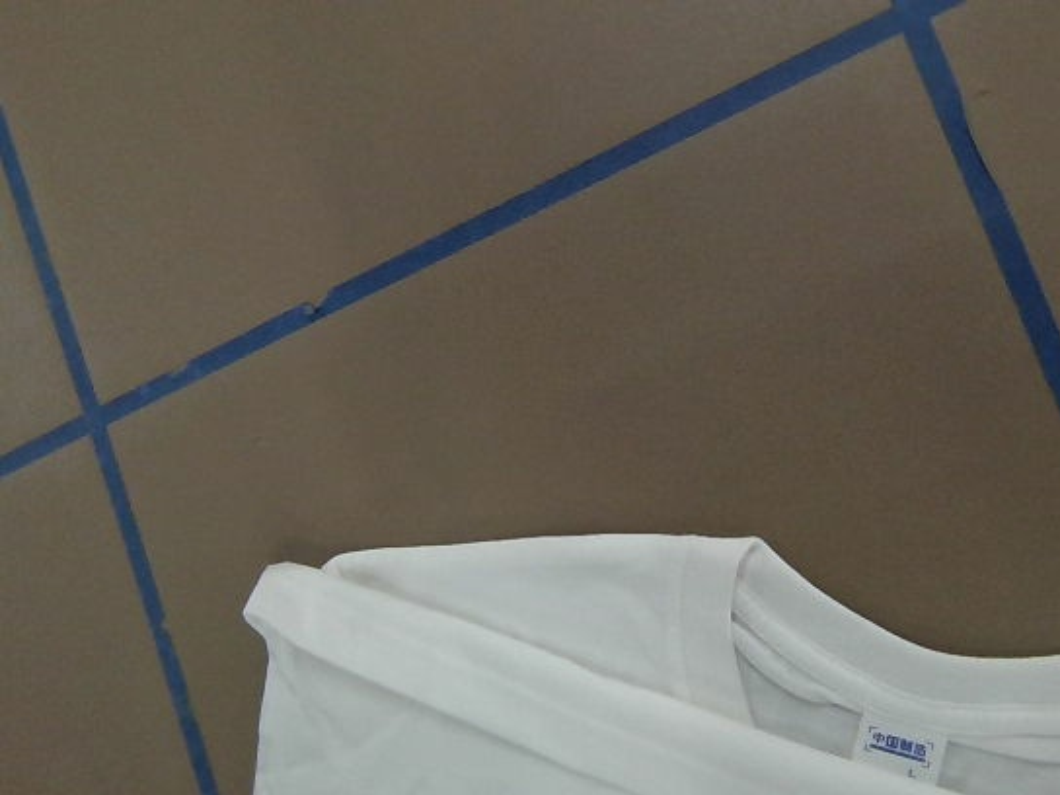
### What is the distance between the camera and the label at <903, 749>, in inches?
The camera sees the label at <903, 749> at a depth of 12.7 inches.

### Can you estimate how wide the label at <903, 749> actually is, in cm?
The width across the label at <903, 749> works out to 1.8 centimetres.

